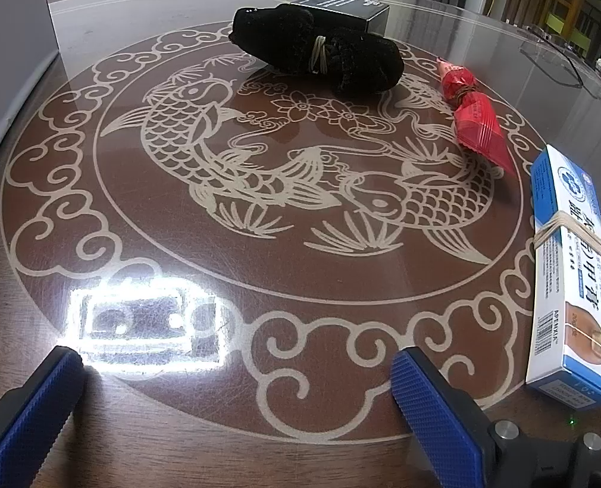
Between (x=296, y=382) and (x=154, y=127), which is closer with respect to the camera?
(x=296, y=382)

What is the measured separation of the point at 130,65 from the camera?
22.1 centimetres

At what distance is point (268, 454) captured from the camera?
9.7 centimetres

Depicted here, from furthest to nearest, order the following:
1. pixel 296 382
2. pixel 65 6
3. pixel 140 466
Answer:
pixel 65 6
pixel 296 382
pixel 140 466

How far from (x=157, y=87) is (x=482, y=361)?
22.8 cm

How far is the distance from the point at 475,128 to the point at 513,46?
370 millimetres

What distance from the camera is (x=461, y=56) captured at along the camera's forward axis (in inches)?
12.10

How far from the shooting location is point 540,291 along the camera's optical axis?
5.48 inches

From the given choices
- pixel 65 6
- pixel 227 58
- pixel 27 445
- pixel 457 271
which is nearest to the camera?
pixel 27 445

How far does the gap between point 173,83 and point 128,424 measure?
0.197 meters

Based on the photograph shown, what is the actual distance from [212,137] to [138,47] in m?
0.144

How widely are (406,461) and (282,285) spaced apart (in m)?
0.076

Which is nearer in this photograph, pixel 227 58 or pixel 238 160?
pixel 238 160

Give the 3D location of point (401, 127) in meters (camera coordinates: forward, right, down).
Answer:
(0.205, 0.062, -0.068)

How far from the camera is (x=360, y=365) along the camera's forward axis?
0.119 meters

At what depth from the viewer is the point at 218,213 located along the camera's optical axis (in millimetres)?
148

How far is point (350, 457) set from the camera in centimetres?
10.0

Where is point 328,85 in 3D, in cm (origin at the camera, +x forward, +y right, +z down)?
(22.3, 2.1, -10.2)

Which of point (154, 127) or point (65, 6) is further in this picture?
point (65, 6)

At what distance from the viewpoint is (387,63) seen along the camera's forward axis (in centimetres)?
20.0

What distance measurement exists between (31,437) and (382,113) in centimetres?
22.6

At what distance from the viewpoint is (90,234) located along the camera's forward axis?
5.23 inches

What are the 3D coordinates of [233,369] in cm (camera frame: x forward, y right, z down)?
(11.1, -2.1, 4.0)
